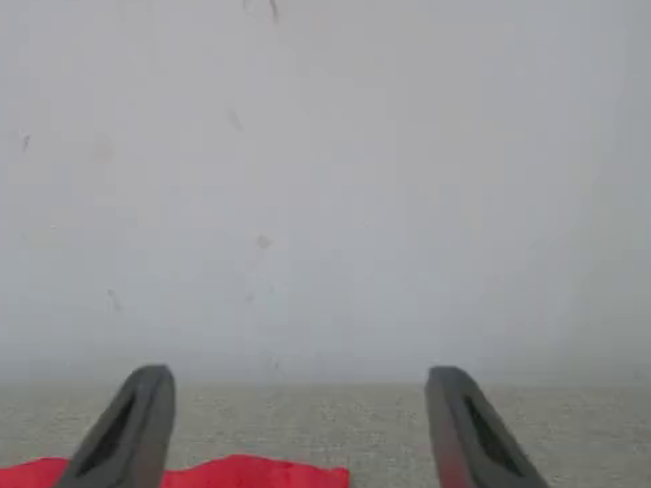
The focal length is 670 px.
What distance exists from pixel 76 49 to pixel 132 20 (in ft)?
0.140

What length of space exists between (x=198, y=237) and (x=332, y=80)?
0.487 feet

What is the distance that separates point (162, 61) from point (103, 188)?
4.03 inches

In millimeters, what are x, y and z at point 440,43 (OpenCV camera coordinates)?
(65, -115, 398)

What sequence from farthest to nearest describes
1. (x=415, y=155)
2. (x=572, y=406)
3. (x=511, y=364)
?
(x=511, y=364)
(x=415, y=155)
(x=572, y=406)

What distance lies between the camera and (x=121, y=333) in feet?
1.736

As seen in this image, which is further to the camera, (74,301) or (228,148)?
(74,301)

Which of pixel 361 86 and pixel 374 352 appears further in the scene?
pixel 374 352

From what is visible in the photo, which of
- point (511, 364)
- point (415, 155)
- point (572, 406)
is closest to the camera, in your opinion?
point (572, 406)

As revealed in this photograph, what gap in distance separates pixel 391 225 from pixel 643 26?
0.187 metres

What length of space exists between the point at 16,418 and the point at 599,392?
34.8cm

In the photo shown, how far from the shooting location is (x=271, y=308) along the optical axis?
0.502 meters

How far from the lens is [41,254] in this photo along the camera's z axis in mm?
499

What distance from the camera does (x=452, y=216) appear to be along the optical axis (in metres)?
0.451

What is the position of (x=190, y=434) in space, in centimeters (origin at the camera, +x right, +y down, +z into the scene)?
(-7.6, 10.7, 36.6)

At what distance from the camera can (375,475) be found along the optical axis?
12.90 inches

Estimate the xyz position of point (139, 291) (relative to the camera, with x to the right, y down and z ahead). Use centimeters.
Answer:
(-14.3, 3.7, 50.8)

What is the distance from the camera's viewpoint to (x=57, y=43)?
0.419 m

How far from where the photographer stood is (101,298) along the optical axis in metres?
0.514

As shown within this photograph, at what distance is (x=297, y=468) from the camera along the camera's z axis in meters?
0.328

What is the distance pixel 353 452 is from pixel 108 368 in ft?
0.940

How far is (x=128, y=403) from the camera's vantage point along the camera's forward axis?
9.6 cm

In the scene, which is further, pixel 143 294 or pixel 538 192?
pixel 143 294
